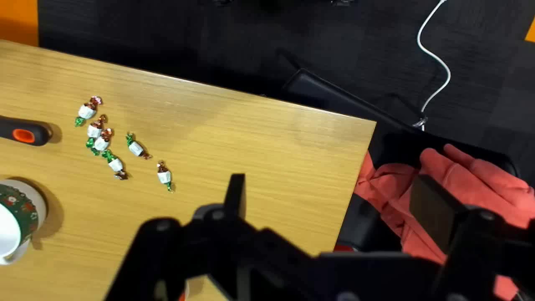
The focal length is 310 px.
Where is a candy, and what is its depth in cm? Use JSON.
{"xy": [134, 147], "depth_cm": 54.0}
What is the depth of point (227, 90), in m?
0.522
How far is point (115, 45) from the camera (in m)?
1.236
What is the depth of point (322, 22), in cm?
120.9
